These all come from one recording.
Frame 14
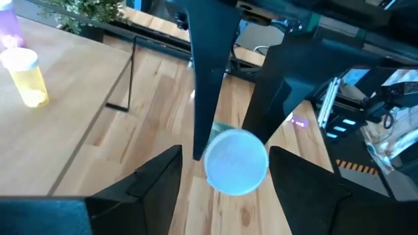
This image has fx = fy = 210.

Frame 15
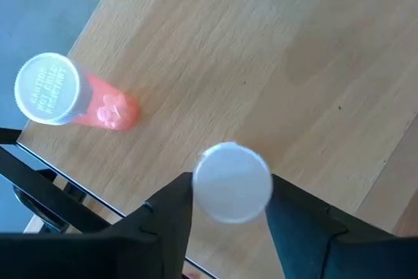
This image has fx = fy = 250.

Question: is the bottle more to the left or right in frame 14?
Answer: left

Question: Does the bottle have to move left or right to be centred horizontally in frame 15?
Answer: right

